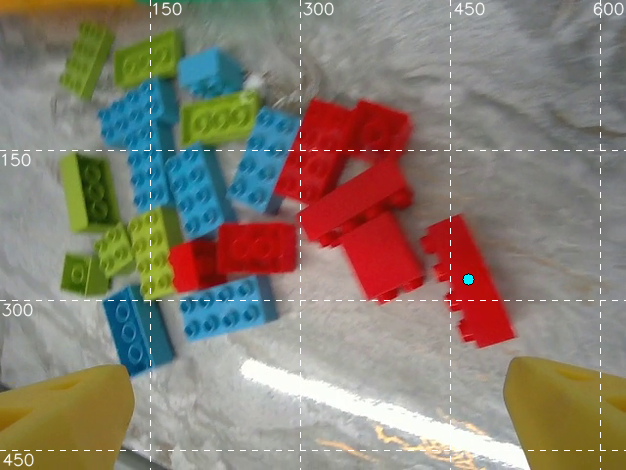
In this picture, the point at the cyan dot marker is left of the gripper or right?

right

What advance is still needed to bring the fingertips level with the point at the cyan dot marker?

8.9cm

